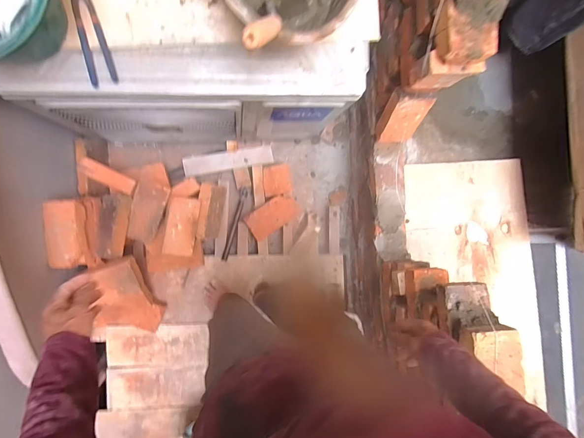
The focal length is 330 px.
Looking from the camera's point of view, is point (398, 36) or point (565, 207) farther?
point (565, 207)

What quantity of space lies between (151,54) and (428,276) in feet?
2.730

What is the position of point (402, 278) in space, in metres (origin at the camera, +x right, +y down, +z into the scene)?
(0.292, 0.160, 0.903)

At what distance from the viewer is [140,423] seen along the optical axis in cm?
111.8

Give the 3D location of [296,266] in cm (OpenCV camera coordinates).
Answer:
(1.5, 17.9, 123.9)

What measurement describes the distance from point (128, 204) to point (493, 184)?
123.2 cm

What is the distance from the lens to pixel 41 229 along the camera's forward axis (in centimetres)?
90.5

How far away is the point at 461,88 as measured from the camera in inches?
47.47

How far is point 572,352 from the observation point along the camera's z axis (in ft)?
4.119

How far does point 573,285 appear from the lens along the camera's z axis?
1254 mm

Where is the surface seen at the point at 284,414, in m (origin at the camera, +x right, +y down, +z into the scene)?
(-0.009, 0.211, 0.356)

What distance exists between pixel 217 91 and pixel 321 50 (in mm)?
249

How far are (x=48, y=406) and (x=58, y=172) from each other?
0.891m

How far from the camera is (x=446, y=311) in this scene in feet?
2.374

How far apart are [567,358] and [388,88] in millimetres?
1165

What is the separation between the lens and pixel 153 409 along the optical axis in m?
1.125

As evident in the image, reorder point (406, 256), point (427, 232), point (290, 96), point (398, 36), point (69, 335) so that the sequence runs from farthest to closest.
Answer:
point (427, 232) > point (406, 256) > point (398, 36) > point (290, 96) > point (69, 335)

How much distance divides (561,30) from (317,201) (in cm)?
86.0

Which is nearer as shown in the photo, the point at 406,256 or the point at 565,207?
the point at 406,256

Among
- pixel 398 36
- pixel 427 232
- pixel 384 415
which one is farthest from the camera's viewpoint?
pixel 427 232

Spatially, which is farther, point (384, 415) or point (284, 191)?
point (284, 191)

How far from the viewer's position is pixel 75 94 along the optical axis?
681mm

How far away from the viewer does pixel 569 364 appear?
124.8 centimetres
